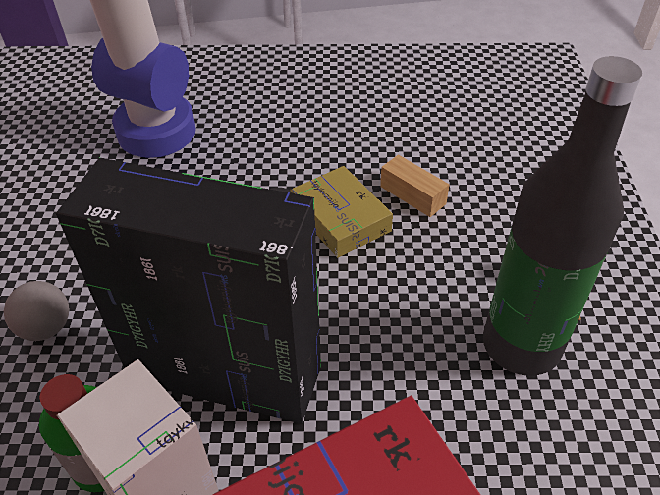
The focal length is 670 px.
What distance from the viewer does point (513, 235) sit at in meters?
0.53

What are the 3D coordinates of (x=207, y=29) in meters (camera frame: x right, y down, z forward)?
(-0.490, -0.873, 2.713)

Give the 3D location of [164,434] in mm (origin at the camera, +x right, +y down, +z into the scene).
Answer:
(-108, 123, 443)

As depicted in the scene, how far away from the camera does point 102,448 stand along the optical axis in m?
0.44

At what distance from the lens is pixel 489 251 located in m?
0.72

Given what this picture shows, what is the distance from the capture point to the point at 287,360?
1.703 feet

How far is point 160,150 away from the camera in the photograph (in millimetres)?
825

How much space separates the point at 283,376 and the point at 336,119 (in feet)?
1.45

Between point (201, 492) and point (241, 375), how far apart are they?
0.10 metres

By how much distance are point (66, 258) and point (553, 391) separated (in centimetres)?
51.2

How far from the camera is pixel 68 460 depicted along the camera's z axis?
0.51 metres

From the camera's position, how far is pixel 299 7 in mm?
2250

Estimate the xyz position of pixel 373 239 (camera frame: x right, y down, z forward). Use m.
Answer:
(0.048, -0.009, 0.735)

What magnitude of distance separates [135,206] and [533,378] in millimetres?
386

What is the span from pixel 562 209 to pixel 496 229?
0.27m

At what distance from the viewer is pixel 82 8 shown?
8.639 ft

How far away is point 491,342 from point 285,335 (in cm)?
22.5

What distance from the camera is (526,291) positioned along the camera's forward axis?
0.54m
